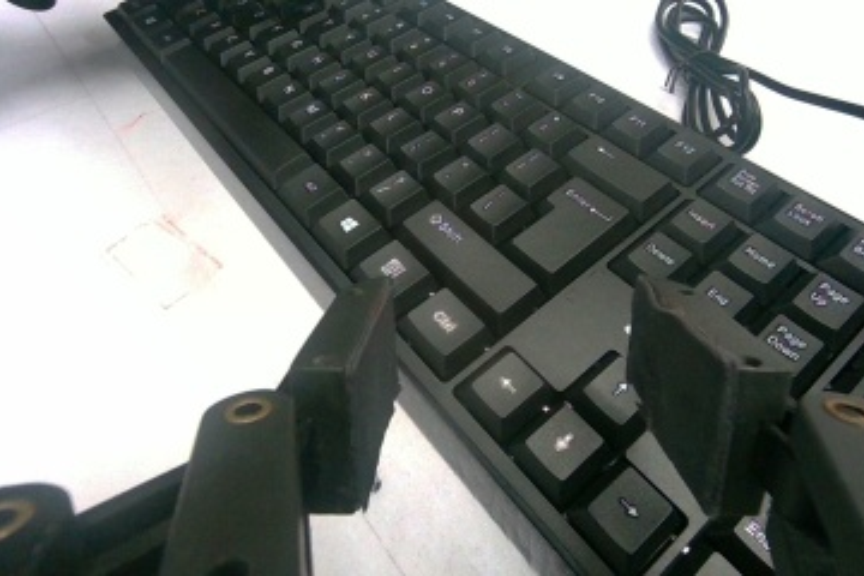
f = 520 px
In the real world, how wide is the Ctrl key located at (x=445, y=332)? (in cm)
approximately 1.6 centimetres
